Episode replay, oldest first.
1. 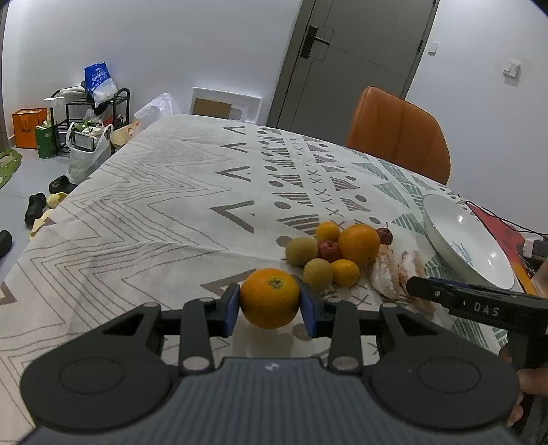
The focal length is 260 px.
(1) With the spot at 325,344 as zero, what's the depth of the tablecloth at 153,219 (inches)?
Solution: 1.8 in
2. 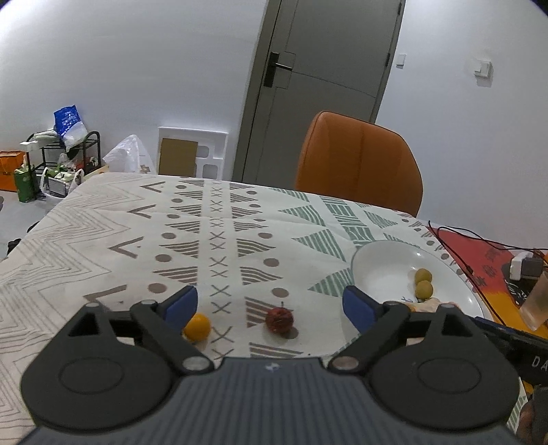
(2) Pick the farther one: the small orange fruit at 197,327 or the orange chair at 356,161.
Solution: The orange chair
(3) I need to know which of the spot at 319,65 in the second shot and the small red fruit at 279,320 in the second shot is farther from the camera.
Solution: The spot at 319,65 in the second shot
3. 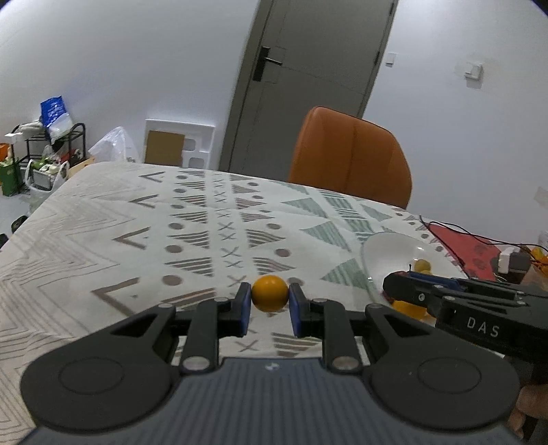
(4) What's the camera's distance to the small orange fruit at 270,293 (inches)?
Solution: 5.4 in
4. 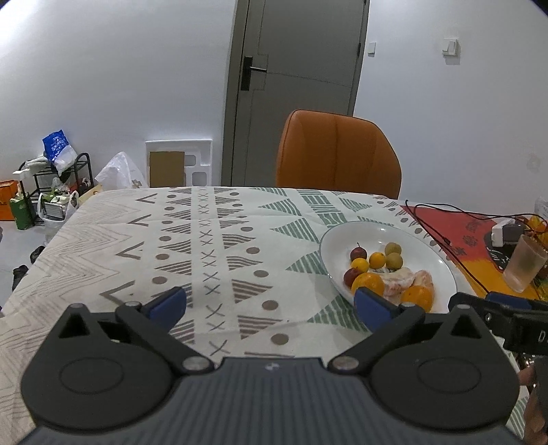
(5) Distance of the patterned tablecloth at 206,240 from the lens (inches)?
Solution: 14.3 in
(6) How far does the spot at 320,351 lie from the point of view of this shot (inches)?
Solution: 9.1 in
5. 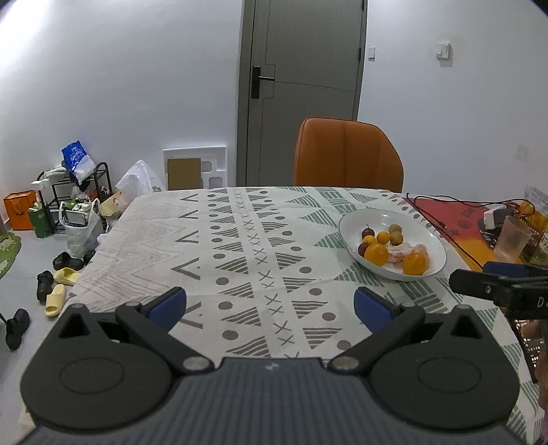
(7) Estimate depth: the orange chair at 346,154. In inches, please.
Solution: 36.0 in
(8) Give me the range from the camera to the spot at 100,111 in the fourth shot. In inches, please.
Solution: 51.4 in
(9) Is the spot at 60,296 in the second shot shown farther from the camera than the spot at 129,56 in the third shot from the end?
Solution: No
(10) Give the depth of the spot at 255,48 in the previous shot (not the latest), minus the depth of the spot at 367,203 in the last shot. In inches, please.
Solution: 28.4 in
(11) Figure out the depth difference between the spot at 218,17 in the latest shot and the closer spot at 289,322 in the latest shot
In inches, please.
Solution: 36.5 in
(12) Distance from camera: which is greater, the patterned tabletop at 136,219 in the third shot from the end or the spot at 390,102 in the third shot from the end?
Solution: The spot at 390,102 in the third shot from the end
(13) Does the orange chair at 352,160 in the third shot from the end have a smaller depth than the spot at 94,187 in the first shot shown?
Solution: No
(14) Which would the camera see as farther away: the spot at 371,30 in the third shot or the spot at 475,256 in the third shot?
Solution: The spot at 371,30 in the third shot
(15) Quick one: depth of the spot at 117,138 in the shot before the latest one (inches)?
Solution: 56.6 in
